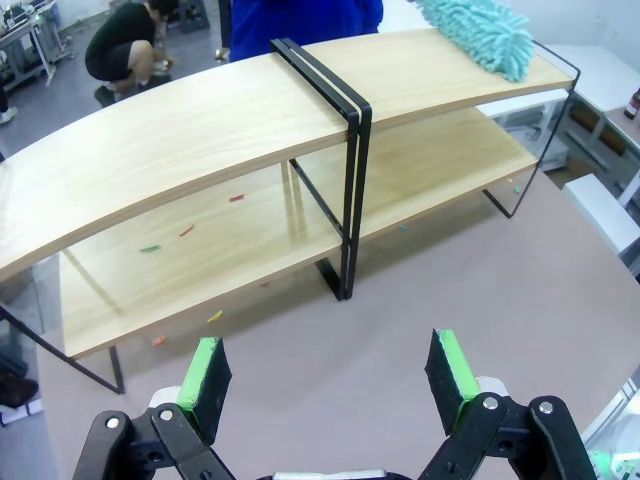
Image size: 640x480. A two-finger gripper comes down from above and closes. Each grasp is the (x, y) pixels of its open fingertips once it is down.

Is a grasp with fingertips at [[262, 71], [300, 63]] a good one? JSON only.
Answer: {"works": false, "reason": "finger_hits_object"}

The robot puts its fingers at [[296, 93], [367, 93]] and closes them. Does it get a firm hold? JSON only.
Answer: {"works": true}

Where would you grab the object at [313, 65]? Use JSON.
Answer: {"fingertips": [[292, 90], [346, 74]]}

